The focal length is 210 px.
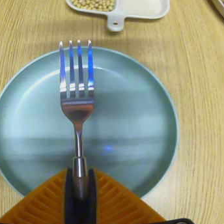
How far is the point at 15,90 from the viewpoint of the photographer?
9.24 inches

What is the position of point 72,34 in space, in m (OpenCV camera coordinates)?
(-0.055, -0.128, 0.284)

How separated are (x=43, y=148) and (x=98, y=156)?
0.210 ft

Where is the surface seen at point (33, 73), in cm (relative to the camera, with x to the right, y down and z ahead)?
(-9.4, -5.3, 24.1)

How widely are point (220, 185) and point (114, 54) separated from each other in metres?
0.245

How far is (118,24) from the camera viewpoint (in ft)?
0.861

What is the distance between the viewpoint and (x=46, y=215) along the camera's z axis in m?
0.090

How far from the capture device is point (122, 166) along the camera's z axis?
9.51 inches

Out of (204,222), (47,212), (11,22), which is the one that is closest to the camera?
(47,212)

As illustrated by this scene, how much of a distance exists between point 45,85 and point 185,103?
18.1cm

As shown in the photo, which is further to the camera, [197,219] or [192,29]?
[192,29]

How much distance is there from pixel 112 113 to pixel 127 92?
1.33 inches

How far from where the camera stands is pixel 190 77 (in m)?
0.279

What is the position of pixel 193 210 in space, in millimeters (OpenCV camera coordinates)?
(113, 153, 242)

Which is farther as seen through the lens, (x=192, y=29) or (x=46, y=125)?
(x=192, y=29)

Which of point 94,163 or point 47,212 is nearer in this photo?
point 47,212

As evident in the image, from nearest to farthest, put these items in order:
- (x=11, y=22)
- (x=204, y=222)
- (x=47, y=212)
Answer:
1. (x=47, y=212)
2. (x=204, y=222)
3. (x=11, y=22)

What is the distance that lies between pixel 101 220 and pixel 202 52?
28.8 centimetres

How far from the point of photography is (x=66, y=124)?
0.816 feet

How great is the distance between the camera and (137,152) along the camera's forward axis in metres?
0.245

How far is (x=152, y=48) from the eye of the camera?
28.6 centimetres

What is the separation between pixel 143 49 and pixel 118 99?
0.094m

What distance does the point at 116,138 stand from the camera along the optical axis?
249mm
